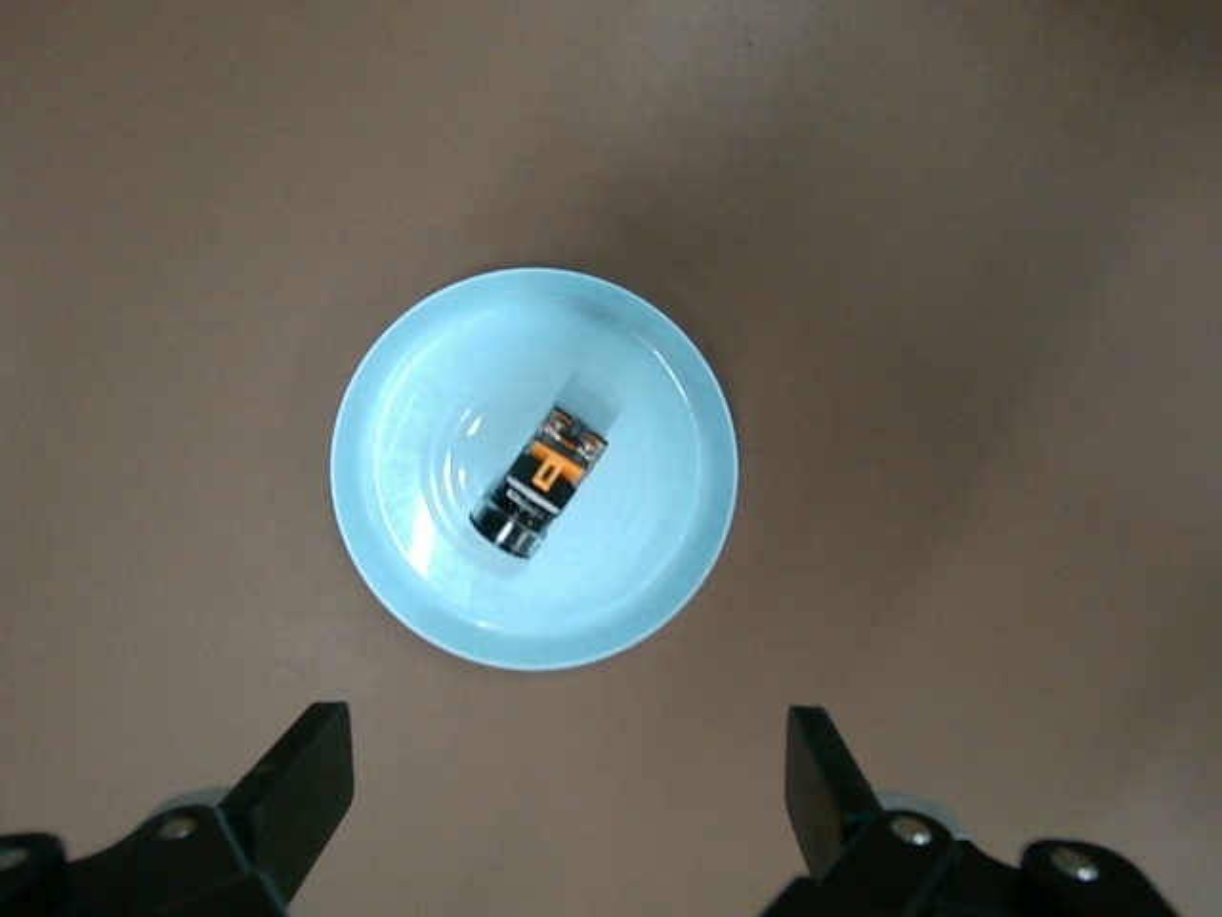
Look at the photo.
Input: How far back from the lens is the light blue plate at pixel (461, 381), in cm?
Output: Seen from the camera, the light blue plate at pixel (461, 381) lies at a depth of 34.2 centimetres.
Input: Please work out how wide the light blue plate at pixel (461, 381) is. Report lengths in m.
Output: The light blue plate at pixel (461, 381) measures 0.185 metres across.
